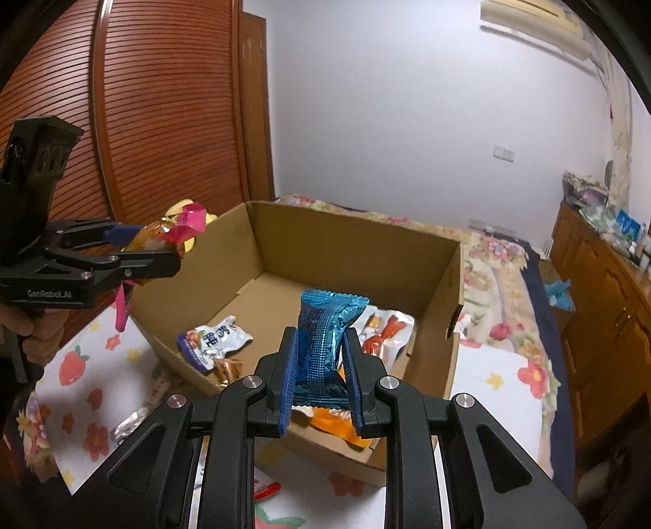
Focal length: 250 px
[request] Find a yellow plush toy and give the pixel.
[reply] no yellow plush toy in view
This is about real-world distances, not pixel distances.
[request] Tell me the distance between the spot at pixel (x=265, y=140) and the spot at pixel (x=390, y=211).
[reply] 126.6 centimetres
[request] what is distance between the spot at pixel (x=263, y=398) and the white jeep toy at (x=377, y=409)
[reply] not visible
[request] For the spot at pixel (x=512, y=157) and the spot at pixel (x=339, y=413), which is farther from the camera?
[reply] the spot at pixel (x=512, y=157)
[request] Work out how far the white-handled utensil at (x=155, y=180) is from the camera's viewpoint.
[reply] not found
[request] distance camera the white packet at (x=215, y=338)
[reply] 28.4 centimetres
[request] Tell me how far into the scene the open cardboard box at (x=350, y=240) sits, measured from the camera.
[reply] 31.2 centimetres
